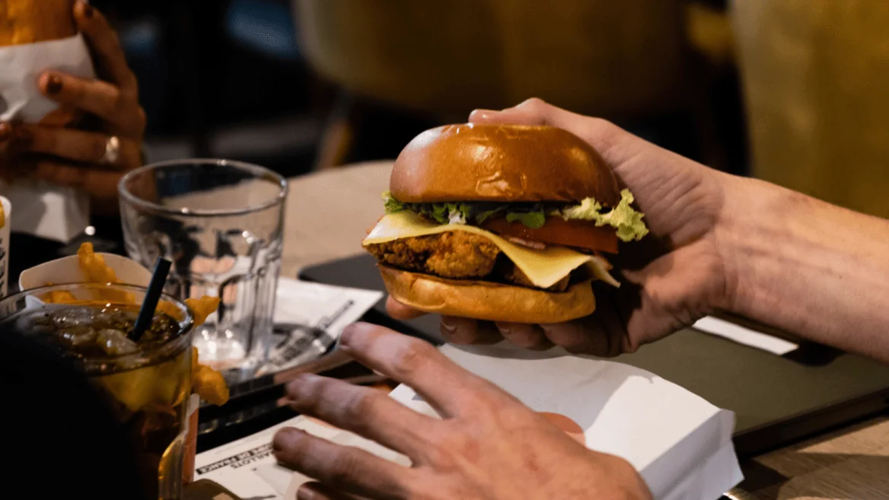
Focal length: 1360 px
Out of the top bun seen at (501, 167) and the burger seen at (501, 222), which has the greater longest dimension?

the burger

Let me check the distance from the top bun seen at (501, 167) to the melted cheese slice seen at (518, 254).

roughly 4 cm

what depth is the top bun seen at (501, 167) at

roughly 59 cm

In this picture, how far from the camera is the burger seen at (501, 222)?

roughly 60 cm

